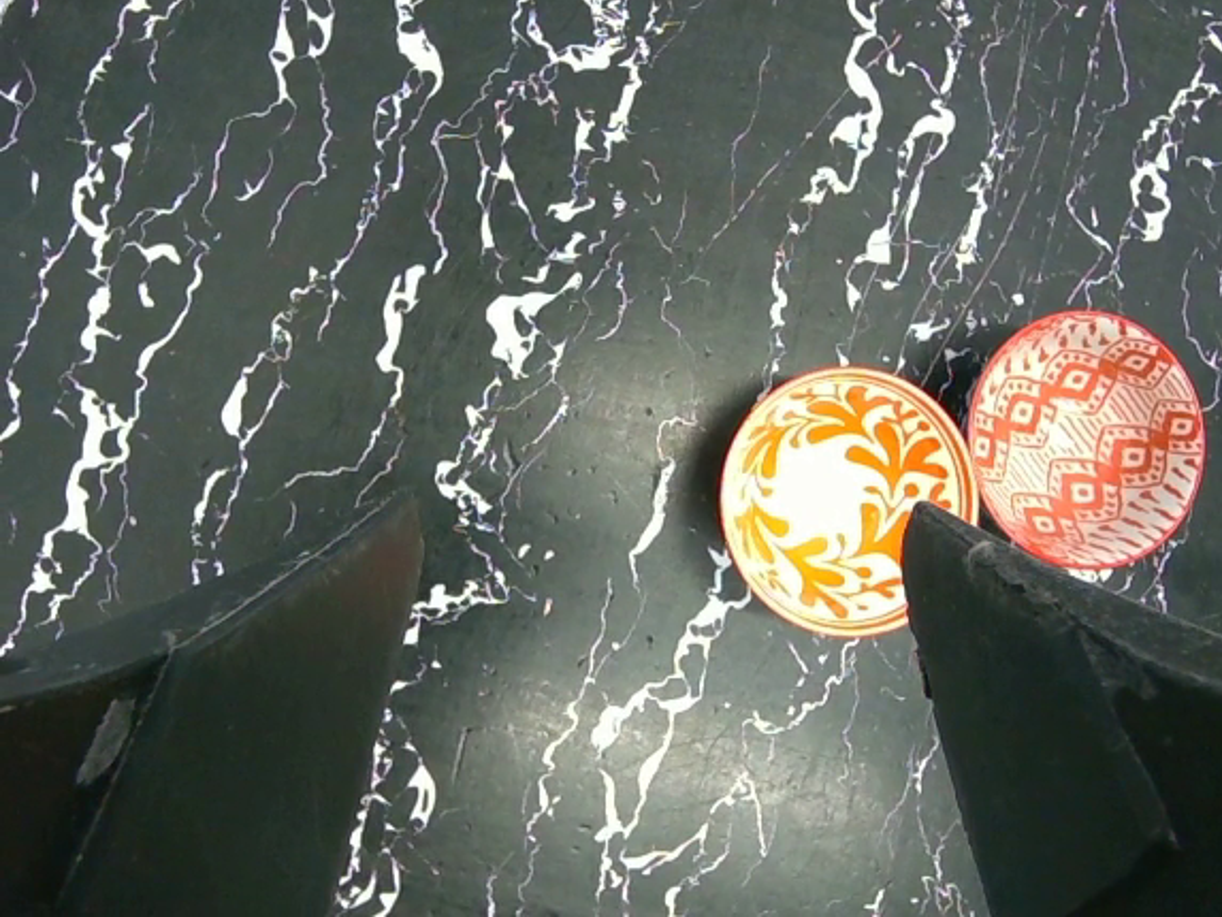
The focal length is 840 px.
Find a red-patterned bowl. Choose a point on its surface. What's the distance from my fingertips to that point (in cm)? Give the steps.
Where the fingertips would meet: pixel (656, 517), depth ≈ 14.9 cm
Red-patterned bowl: pixel (1088, 416), depth ≈ 41.9 cm
Forward = object depth - fingertip depth = 41.9 - 14.9 = 27.0 cm
Right of the fingertips ≈ 21.4 cm
Down from the fingertips ≈ -1.6 cm
Distance = sqrt(forward^2 + right^2 + down^2) = sqrt(27.0^2 + 21.4^2 + (-1.6)^2) = 34.5 cm
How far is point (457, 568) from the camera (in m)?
0.386
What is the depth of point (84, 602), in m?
0.363
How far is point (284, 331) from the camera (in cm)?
38.2
